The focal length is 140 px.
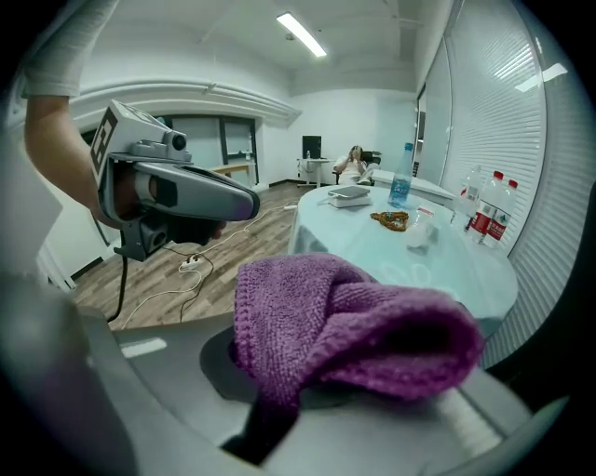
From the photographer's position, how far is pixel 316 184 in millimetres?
3831

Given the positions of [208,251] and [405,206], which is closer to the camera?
[405,206]

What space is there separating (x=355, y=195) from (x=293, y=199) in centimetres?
253.1

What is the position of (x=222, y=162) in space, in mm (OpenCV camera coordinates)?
(-1659, -1570, 2749)

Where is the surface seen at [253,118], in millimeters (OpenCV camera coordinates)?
(-1064, -2857, 2878)

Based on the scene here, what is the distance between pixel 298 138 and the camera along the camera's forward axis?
349.0cm

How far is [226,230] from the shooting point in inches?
69.74

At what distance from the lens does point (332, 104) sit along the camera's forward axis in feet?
8.557

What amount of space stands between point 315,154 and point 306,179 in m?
1.071

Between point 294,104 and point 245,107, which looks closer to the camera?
point 245,107

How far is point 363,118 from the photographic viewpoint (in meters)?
2.446

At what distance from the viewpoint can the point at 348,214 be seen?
392 mm

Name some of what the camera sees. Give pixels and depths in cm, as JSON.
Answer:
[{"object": "tall blue bottle", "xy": [401, 189], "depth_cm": 42.5}]

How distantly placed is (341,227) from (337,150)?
3.546 metres

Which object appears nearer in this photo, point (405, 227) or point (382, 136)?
point (405, 227)

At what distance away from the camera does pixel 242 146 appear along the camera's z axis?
3.014 m

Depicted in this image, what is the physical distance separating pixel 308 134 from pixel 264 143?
3.964 ft

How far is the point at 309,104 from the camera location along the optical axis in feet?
9.398
